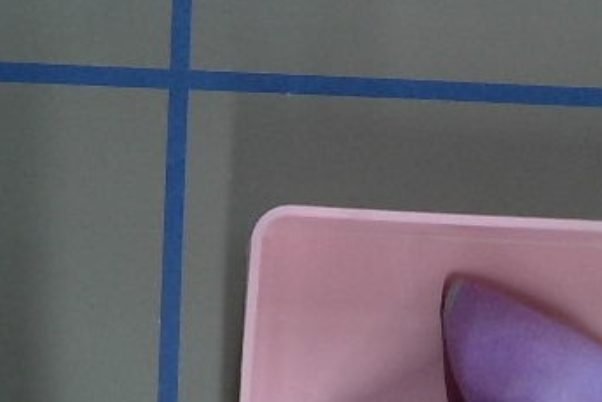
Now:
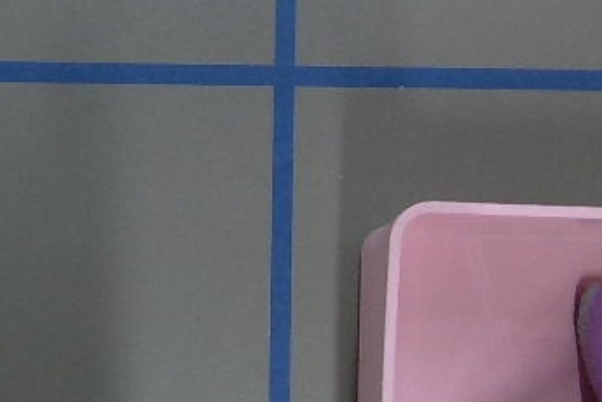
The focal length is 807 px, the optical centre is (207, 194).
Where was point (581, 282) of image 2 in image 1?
[449, 278]
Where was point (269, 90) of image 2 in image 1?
[165, 92]
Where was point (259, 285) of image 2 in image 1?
[151, 276]
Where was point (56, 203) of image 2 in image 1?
out of view
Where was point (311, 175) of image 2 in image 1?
[202, 174]
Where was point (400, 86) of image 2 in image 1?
[287, 92]
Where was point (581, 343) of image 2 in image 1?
[445, 333]
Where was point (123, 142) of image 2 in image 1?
[23, 138]
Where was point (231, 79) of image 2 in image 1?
[128, 81]
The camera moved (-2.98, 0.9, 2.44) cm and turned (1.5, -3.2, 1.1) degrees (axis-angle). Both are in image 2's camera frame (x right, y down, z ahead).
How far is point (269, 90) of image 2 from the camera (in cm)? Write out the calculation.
Same point in image 1: (165, 92)
Lens distortion: small
With the camera's turn undone = (165, 92) rotated by (-1.5, 3.2, -1.1) degrees = (208, 114)
Shift in x = 208 − 269 = -61 px
Pixels from centre = 208 − 207 = 1 px
Depth = (focal length × move right − pixels from centre × move ahead) / shift = (807 × (-2.98) − 1 × 2.44) / (-61) = (-2404.86 − 2.44) / (-61) = -2407.3 / (-61) = 39.5 cm
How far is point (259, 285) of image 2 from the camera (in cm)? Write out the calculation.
Same point in image 1: (151, 276)
Lens distortion: small
With the camera's turn undone = (151, 276) rotated by (-1.5, 3.2, -1.1) degrees = (198, 298)
Shift in x = 198 − 259 = -61 px
Pixels from centre = 198 − 207 = -9 px
Depth = (focal length × move right − pixels from centre × move ahead) / shift = (807 × (-2.98) − (-9) × 2.44) / (-61) = (-2404.86 − (-21.96)) / (-61) = -2382.9 / (-61) = 39.1 cm
